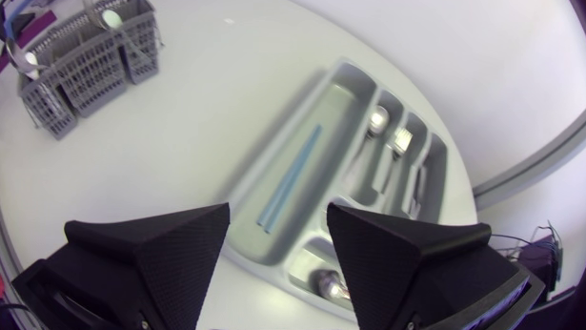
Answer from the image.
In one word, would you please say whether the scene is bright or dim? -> Bright
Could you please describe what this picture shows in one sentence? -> A wrist or gripper camera looks down at a pale table holding a grey cutlery tray with some utensils and a pair of blue sticks in it, with a grey slatted basket also holding utensils off to the upper left.
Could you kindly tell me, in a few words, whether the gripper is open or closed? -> It is open.
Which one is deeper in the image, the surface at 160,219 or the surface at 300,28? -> the surface at 300,28
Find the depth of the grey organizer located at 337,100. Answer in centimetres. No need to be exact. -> approximately 37 centimetres
